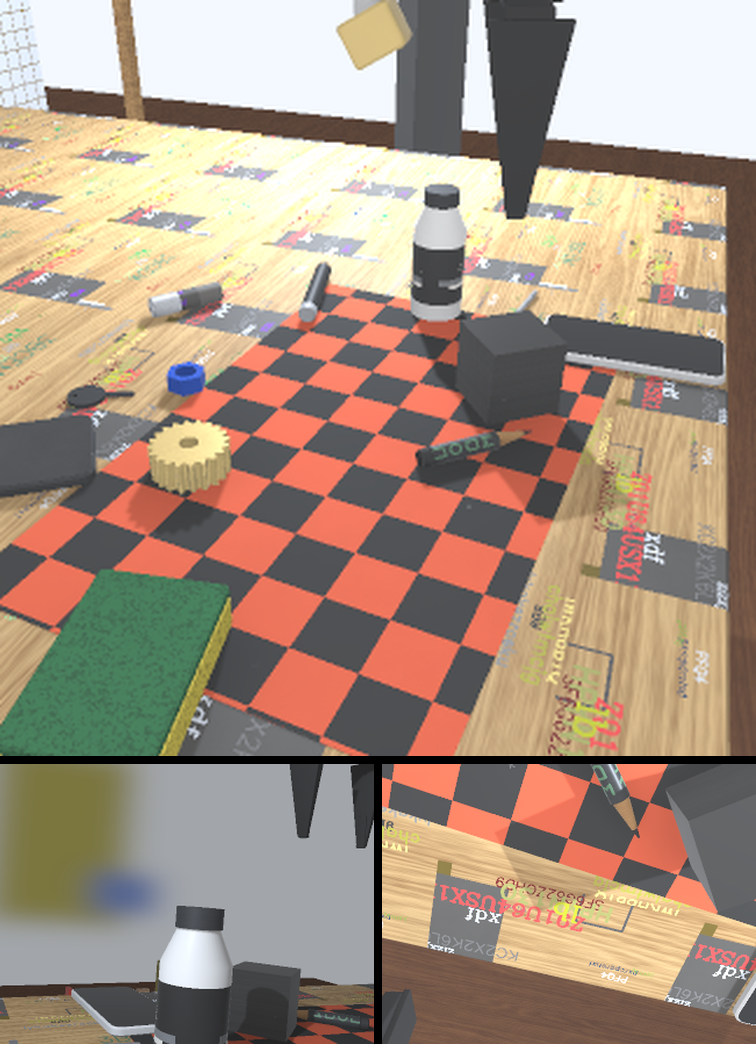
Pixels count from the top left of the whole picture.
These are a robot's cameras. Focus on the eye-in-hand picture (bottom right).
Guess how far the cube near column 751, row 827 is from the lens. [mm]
approx. 213 millimetres
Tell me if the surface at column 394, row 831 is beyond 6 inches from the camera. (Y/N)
Y
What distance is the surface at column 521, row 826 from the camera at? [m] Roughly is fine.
approx. 0.27 metres
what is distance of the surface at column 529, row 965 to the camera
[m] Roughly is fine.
approx. 0.33 metres
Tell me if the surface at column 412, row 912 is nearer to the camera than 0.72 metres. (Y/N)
Y
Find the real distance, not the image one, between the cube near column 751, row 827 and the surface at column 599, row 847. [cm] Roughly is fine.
approx. 10 centimetres
